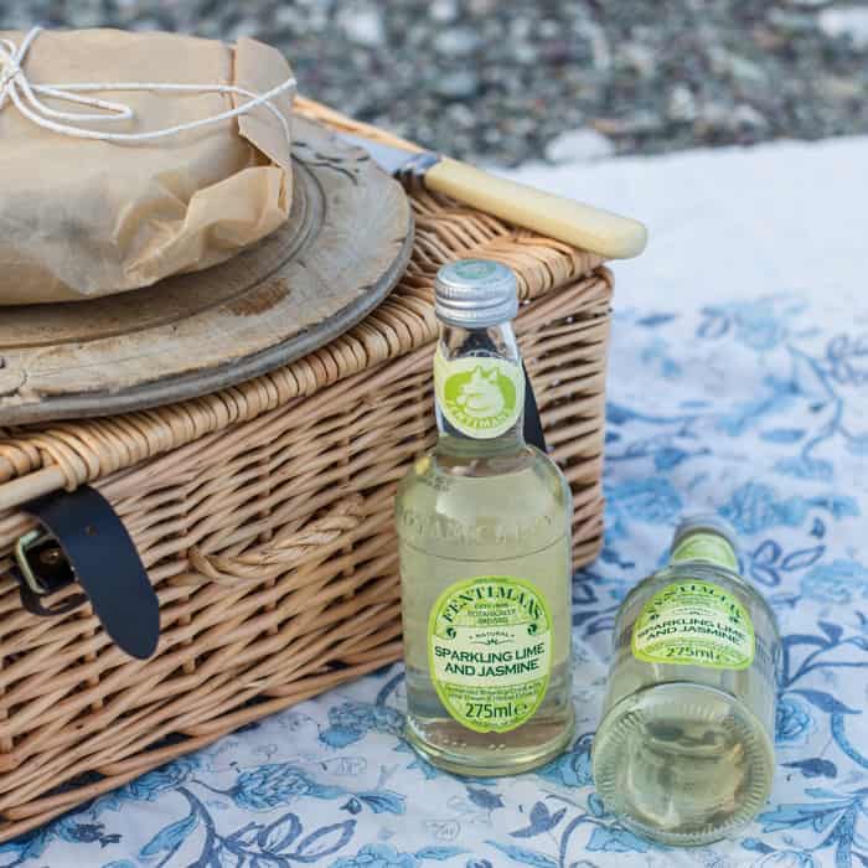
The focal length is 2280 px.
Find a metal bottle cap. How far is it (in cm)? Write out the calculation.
Pixel: (475, 294)
Endpoints: (434, 295), (517, 293)
Size in the image = sqrt((517 - 434)**2 + (295 - 293)**2) = 83 px
True size ~ 2.8 cm
Depth = focal length * true size / size in the image = 2280 * 2.8 / 83 = 76.9 cm
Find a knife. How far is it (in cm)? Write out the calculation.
Pixel: (512, 200)
Endpoints: (336, 133), (644, 247)
Size in the image = sqrt((644 - 336)**2 + (247 - 133)**2) = 328 px
True size ~ 13.3 cm
Depth = focal length * true size / size in the image = 2280 * 13.3 / 328 = 92.5 cm
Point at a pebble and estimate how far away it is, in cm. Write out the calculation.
Pixel: (579, 146)
Endpoints: (546, 150), (611, 144)
Size in the image = sqrt((611 - 546)**2 + (150 - 144)**2) = 65 px
True size ~ 5.3 cm
Depth = focal length * true size / size in the image = 2280 * 5.3 / 65 = 185.9 cm
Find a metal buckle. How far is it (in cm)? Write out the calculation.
Pixel: (42, 562)
Endpoints: (27, 533), (56, 589)
Size in the image = sqrt((56 - 27)**2 + (589 - 533)**2) = 63 px
True size ~ 2.1 cm
Depth = focal length * true size / size in the image = 2280 * 2.1 / 63 = 76.0 cm
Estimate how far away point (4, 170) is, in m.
0.801
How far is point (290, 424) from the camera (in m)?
0.828
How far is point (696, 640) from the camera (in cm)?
79.5
